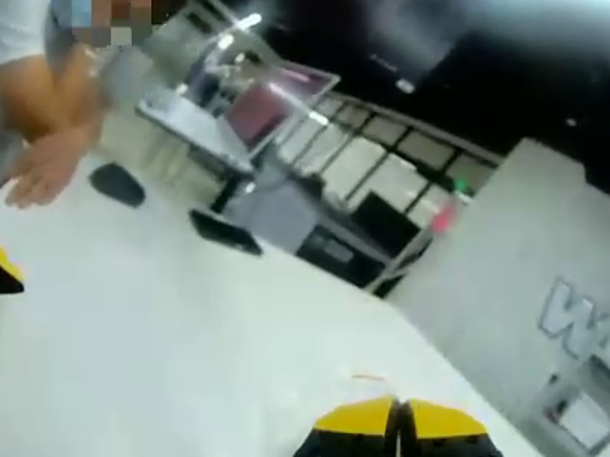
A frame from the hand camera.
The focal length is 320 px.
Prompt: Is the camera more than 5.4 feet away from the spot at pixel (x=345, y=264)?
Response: yes

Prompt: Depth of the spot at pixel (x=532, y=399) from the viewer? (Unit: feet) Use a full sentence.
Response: In this image, the depth of the spot at pixel (x=532, y=399) is roughly 5.4 feet.

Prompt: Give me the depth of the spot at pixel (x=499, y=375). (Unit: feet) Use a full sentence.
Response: From the lens, the spot at pixel (x=499, y=375) is about 6.3 feet away.

